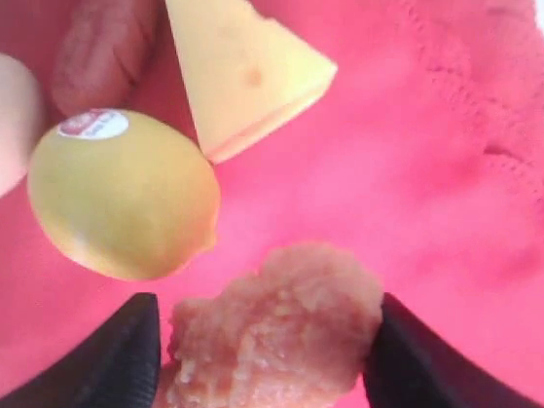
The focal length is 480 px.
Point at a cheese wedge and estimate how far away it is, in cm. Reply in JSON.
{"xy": [253, 75], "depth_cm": 15.2}
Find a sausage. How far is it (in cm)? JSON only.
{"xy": [108, 43], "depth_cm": 16.3}
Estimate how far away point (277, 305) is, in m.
0.103
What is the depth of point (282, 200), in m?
0.179
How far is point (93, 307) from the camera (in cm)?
18.5
